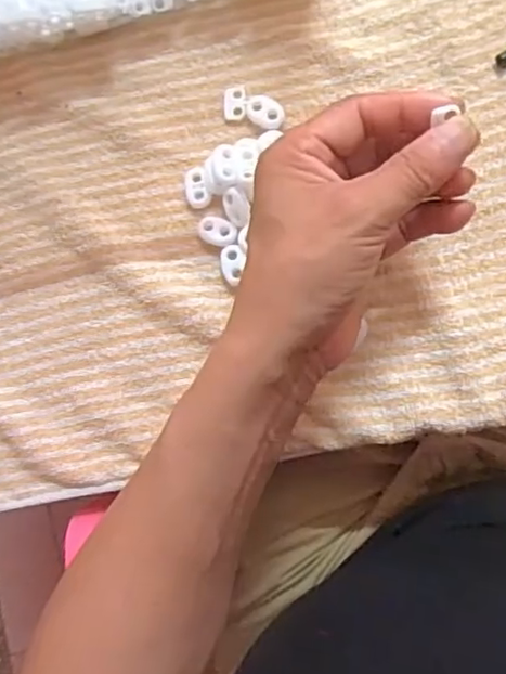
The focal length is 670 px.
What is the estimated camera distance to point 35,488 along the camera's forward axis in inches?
14.49

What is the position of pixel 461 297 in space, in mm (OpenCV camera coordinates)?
(106, -20, 352)

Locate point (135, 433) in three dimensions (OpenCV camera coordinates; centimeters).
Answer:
(-6.5, 5.3, 36.1)

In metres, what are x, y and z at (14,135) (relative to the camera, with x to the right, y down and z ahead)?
(-0.145, -0.122, 0.395)

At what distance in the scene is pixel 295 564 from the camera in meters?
0.401

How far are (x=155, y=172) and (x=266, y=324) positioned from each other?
151 mm

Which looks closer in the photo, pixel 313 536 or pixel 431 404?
pixel 431 404

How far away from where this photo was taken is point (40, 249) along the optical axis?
382 mm

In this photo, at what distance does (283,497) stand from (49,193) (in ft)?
0.755

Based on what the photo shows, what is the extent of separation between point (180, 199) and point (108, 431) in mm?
136

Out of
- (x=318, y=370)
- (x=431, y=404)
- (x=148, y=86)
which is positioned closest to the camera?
(x=318, y=370)

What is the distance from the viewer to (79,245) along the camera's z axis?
37.5 cm

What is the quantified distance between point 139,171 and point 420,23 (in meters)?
0.173

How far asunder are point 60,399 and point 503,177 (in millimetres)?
266

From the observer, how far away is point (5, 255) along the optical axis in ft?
1.263

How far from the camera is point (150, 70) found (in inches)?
15.21

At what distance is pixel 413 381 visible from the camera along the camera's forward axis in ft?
1.154

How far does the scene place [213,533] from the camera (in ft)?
0.977

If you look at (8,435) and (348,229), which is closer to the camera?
(348,229)

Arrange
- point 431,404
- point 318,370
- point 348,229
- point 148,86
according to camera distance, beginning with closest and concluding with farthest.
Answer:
point 348,229
point 318,370
point 431,404
point 148,86

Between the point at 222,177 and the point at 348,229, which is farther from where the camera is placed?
the point at 222,177

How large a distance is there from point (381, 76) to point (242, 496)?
9.25 inches

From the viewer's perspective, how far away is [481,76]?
36.2 centimetres
